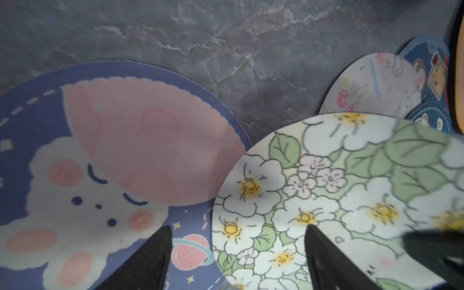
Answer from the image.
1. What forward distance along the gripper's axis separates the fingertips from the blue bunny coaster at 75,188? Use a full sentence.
The axial distance from the jaws to the blue bunny coaster at 75,188 is 1.4 centimeters.
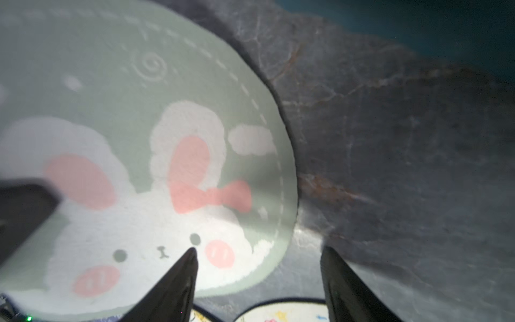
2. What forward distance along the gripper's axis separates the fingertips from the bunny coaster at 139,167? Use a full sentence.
The axial distance from the jaws to the bunny coaster at 139,167 is 2.4 centimeters.
